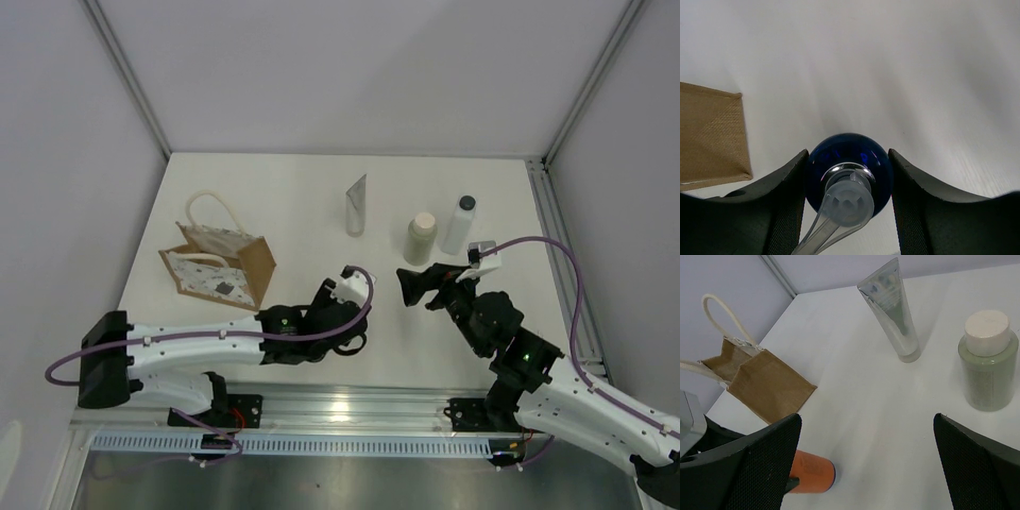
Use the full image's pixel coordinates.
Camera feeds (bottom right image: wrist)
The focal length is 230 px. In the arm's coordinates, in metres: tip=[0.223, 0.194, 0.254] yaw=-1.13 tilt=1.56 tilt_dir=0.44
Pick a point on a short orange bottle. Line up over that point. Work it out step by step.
Short orange bottle: at (809, 471)
Where the gripper would land: (939, 498)
Offset right in the image: about -0.160 m
Offset up in the image: about 0.034 m
Image right, in the arm's axes = (cos(yaw), sin(yaw)) = (cos(-1.13), sin(-1.13)) = (0.427, -0.904)
Image up, in the arm's axes = (-sin(yaw), cos(yaw)) = (0.904, 0.427)
Move = offset right * image right + offset up * image up = -0.160 * (0.427, -0.904) + 0.034 * (0.904, 0.427) = (-0.038, 0.159) m
Goal = tip + move = (0.223, 0.194) + (-0.038, 0.159) = (0.185, 0.353) m
Distance to move = sqrt((-0.038)^2 + 0.159^2) = 0.163 m
Lined up to begin with (within 0.02 m)? 0.163 >= 0.02, so no
